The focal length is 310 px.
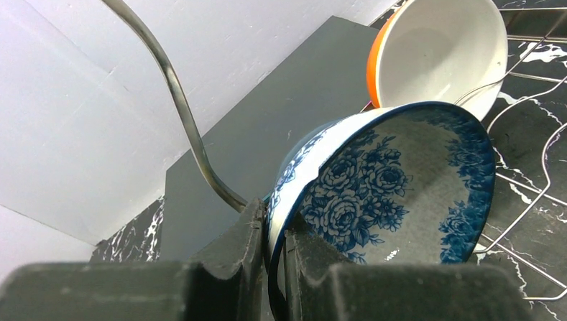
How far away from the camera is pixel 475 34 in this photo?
0.827ft

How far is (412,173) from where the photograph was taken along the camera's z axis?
0.165 metres

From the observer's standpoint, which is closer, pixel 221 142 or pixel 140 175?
pixel 221 142

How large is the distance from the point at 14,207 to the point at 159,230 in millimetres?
372

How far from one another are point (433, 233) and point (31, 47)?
0.656 metres

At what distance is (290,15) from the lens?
0.558m

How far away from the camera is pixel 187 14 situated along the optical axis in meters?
0.528

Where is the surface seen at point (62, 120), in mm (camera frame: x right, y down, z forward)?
(-426, -78, 590)

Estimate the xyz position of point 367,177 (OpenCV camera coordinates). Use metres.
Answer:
(0.045, 0.009, 0.169)

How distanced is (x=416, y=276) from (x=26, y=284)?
0.134 ft

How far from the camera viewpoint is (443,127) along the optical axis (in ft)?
0.453

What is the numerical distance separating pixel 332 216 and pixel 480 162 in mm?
76

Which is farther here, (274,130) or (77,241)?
(77,241)

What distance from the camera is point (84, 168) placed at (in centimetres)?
65.4

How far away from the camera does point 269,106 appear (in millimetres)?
507

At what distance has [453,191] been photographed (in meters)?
0.159

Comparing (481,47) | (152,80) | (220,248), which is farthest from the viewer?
(152,80)

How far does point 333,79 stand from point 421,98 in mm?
170

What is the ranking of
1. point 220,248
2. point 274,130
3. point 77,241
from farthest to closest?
point 77,241 > point 274,130 > point 220,248

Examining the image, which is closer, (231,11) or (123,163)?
(231,11)

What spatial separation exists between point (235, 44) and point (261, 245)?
0.527 meters

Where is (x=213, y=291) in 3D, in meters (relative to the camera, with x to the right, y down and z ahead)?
(-0.010, 0.019, 0.044)

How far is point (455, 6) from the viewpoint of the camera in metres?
0.235
